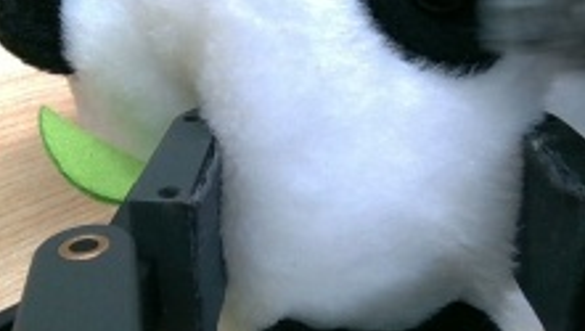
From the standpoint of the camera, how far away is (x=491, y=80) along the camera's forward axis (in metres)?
0.076

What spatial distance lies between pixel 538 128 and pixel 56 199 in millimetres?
124

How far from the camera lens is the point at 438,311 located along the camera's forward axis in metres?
0.079

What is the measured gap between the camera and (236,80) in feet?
0.250

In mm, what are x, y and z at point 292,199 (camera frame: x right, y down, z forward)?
(0, 4, 75)

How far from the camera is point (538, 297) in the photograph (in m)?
0.076

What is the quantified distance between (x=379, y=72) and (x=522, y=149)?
22 millimetres

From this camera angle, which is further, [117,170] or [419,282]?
[117,170]

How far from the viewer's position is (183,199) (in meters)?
0.069

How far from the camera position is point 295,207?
0.245ft

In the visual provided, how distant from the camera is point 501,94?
2.96 inches

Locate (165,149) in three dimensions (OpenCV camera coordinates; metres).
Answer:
(-0.018, -0.002, 0.080)

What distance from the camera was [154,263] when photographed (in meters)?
0.071

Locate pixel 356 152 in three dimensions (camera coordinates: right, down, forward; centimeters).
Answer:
(0.8, -0.2, 7.3)

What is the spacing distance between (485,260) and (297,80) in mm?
35

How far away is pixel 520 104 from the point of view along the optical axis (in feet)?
0.251

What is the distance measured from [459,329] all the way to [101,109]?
7.9 centimetres

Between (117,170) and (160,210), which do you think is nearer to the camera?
(160,210)

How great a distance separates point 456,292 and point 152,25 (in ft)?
0.202

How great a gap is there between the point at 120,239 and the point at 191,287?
1.1cm
